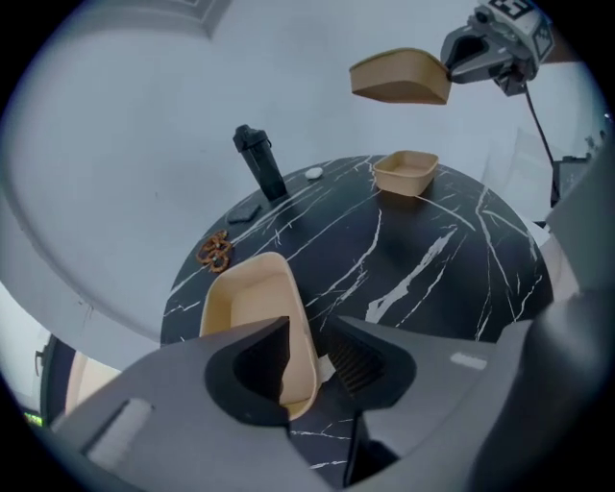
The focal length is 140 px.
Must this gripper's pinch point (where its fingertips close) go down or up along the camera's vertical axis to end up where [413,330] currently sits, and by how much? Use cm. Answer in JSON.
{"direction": "down", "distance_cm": 3.0}

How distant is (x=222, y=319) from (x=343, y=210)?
0.265 metres

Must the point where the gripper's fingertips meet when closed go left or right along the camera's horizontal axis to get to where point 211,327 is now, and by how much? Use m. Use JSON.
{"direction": "left", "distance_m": 0.118}

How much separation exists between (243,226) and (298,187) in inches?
7.81

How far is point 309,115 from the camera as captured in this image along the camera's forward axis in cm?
56.6

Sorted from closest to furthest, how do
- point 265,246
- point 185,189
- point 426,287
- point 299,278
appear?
point 426,287 → point 299,278 → point 265,246 → point 185,189

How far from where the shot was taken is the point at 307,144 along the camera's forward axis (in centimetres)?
67.7

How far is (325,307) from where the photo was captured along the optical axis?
0.159 m

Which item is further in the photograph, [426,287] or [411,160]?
[411,160]

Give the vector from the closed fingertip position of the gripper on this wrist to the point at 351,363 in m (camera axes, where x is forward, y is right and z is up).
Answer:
(-0.041, 0.018, -0.016)

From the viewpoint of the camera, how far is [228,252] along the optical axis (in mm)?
302

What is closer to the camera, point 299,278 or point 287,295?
point 287,295

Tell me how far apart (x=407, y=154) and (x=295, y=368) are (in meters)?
0.493

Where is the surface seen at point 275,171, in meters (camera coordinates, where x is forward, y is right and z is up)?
(0.389, -0.092, 0.213)

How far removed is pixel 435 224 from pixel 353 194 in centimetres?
17.7

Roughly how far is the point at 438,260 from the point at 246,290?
250 millimetres

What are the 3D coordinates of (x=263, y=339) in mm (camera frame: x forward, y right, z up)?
(61, -21, -45)

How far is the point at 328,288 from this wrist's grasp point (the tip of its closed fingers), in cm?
6.7

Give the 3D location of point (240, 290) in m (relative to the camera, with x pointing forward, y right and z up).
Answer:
(0.176, -0.087, -0.060)

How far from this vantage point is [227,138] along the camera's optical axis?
499 millimetres

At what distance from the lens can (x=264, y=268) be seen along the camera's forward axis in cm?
17.0

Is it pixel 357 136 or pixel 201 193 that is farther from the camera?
pixel 357 136

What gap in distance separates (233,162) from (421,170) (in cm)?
68.3

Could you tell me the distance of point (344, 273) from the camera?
0.182m

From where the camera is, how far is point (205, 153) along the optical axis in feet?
1.364

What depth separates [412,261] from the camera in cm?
15.9

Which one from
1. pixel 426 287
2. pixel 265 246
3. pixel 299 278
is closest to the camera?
pixel 426 287
